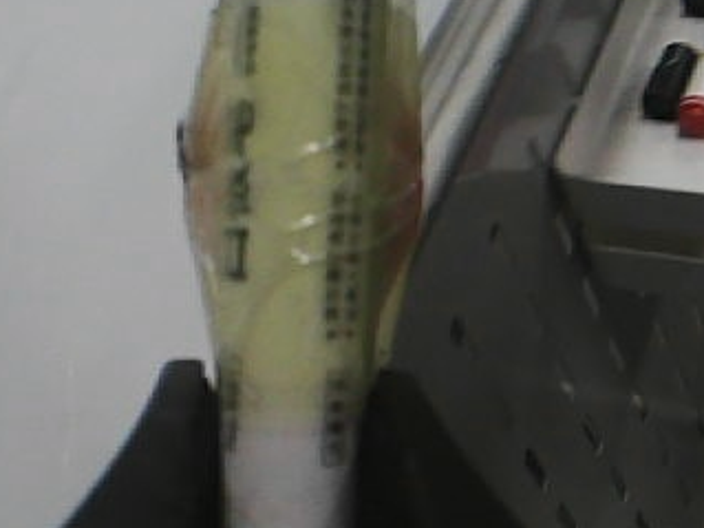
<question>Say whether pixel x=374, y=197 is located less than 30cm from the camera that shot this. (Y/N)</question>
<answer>Y</answer>
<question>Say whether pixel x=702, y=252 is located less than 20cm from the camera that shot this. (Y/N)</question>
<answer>N</answer>
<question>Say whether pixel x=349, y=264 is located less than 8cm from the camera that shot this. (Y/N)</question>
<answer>N</answer>
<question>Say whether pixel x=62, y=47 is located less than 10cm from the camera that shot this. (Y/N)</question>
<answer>N</answer>
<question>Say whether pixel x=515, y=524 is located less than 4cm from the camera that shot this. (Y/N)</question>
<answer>N</answer>
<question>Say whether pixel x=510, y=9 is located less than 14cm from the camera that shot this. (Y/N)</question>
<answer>N</answer>
